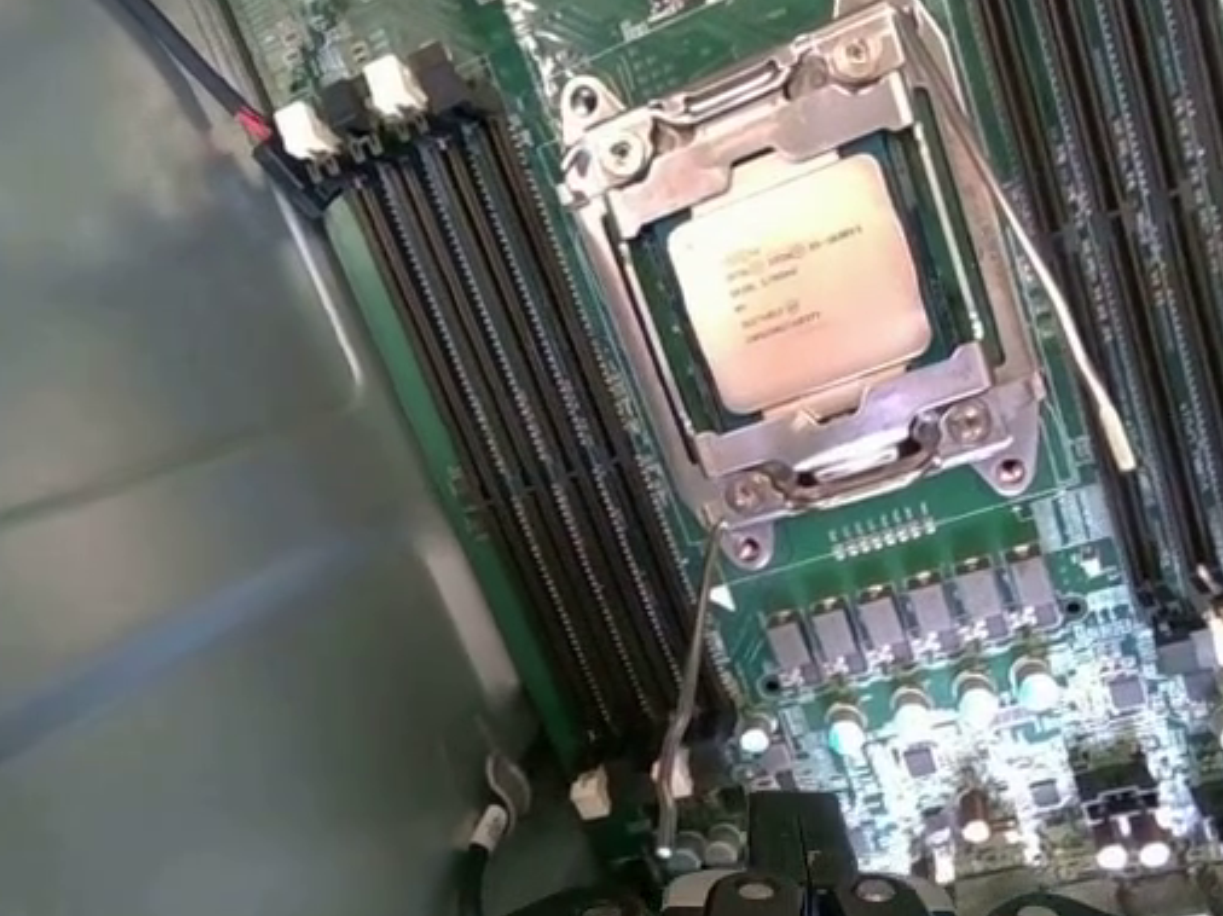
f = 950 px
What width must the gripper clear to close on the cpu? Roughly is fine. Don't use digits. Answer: four centimetres
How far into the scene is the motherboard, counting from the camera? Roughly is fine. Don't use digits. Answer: twenty centimetres
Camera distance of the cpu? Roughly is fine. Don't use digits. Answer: eighteen centimetres
